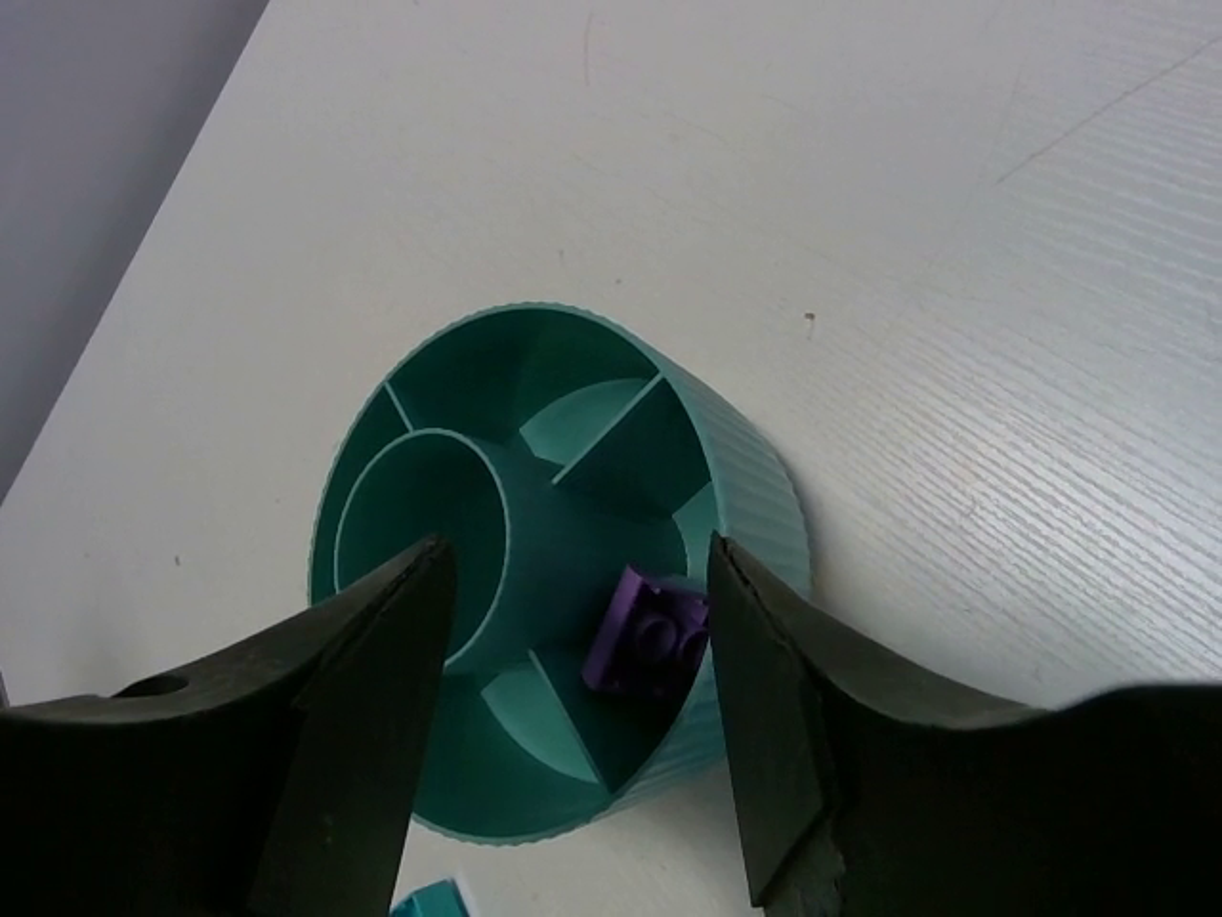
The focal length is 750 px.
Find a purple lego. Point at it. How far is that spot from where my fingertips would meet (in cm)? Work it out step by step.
Where the fingertips would meet: pixel (579, 553), depth ≈ 14.9 cm
Purple lego: pixel (652, 640), depth ≈ 20.2 cm
Ahead = object depth − fingertip depth = 20.2 − 14.9 = 5.3 cm
Right of the fingertips ≈ 1.7 cm
Down from the fingertips ≈ 3.0 cm
Straight-line distance = √(ahead² + right² + down²) = √(5.3² + 1.7² + 3.0²) = 6.3 cm
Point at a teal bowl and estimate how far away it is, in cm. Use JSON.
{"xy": [537, 438], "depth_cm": 28.7}
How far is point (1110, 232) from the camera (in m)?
0.226
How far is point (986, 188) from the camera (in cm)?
24.8
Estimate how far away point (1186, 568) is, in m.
0.201
